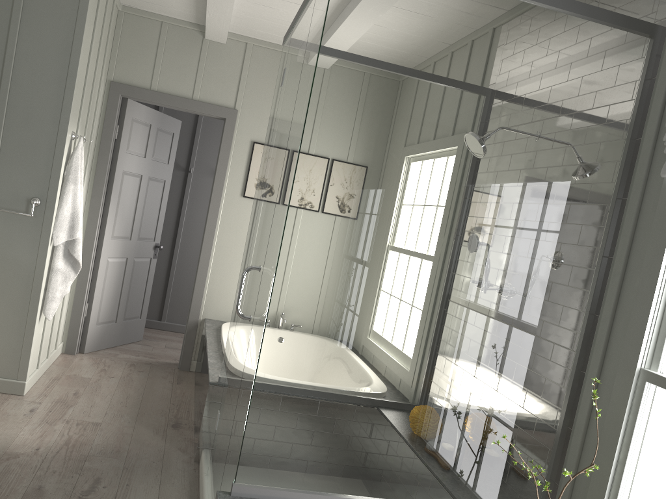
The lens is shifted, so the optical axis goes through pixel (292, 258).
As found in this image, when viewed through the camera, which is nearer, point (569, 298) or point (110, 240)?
point (569, 298)

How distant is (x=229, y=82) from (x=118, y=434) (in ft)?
9.22

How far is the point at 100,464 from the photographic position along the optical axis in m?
2.94

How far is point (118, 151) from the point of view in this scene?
15.0 ft

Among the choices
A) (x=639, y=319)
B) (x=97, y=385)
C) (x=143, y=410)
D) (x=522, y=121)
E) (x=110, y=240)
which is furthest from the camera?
(x=110, y=240)

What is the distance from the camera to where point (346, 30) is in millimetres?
1884

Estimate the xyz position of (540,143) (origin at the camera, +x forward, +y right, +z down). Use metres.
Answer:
(2.04, 0.88, -0.41)

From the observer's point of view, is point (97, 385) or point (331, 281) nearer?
point (331, 281)

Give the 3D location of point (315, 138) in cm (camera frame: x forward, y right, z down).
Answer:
(190, 7, -40)

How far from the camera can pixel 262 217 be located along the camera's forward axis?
256cm

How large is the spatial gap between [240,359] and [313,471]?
58 centimetres

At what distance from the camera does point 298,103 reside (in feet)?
6.93

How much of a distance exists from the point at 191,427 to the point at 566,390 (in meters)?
2.32

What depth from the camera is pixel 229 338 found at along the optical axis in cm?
304

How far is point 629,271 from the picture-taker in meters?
1.99

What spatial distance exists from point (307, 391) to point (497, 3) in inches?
58.2

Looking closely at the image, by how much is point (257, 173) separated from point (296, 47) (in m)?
2.29

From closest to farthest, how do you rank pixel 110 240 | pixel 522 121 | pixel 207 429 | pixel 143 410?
1. pixel 522 121
2. pixel 207 429
3. pixel 143 410
4. pixel 110 240

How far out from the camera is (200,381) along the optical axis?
3886mm

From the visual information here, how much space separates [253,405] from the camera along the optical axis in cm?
196

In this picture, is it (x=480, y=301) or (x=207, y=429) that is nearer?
(x=480, y=301)

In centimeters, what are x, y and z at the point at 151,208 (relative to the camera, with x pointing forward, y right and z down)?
(516, -127, -45)

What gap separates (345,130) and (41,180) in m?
2.34
